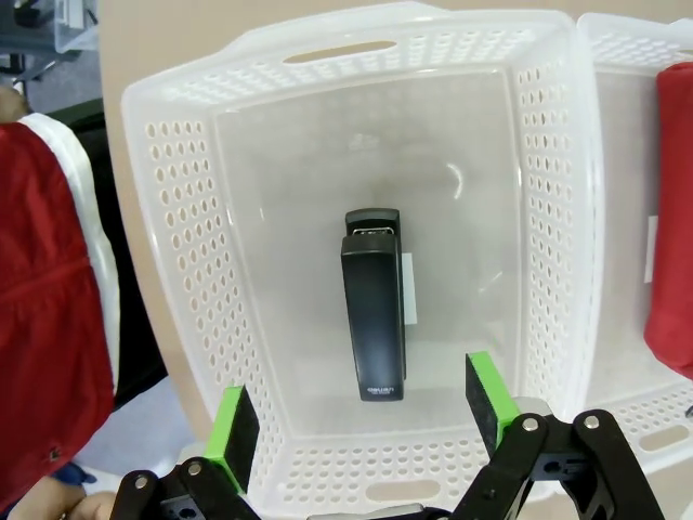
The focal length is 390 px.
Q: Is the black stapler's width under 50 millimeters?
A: Yes
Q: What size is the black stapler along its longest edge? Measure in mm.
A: 118 millimeters
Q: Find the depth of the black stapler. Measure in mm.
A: 205 millimeters
